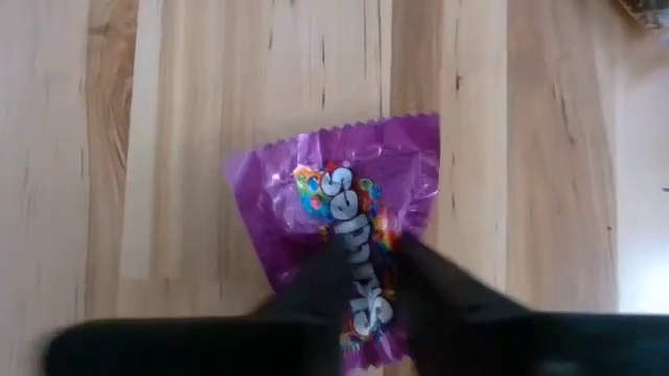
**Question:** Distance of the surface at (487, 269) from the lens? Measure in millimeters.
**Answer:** 102

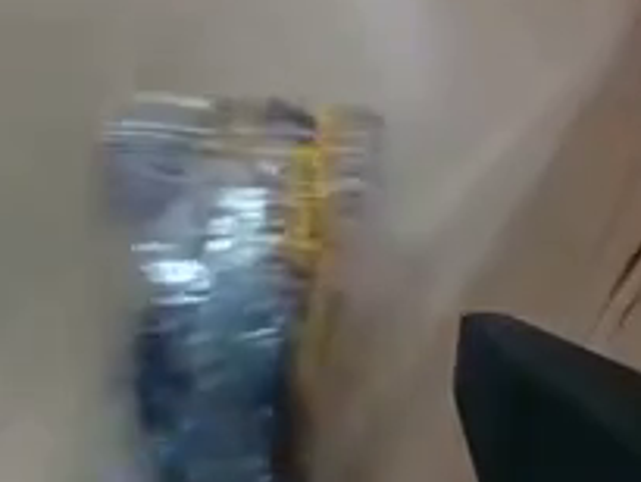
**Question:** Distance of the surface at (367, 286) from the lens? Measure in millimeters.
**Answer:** 135

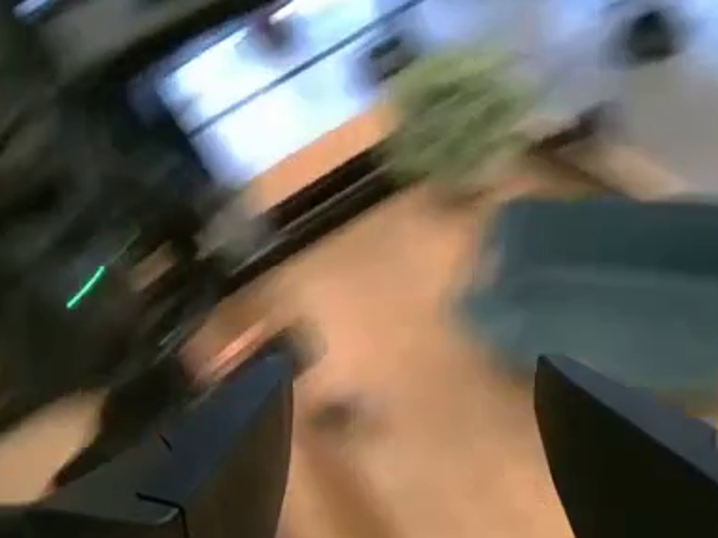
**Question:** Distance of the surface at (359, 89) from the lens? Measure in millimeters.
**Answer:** 2632

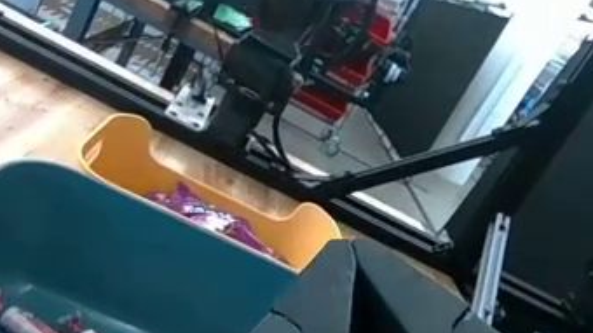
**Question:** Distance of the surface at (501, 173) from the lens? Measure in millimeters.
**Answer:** 745

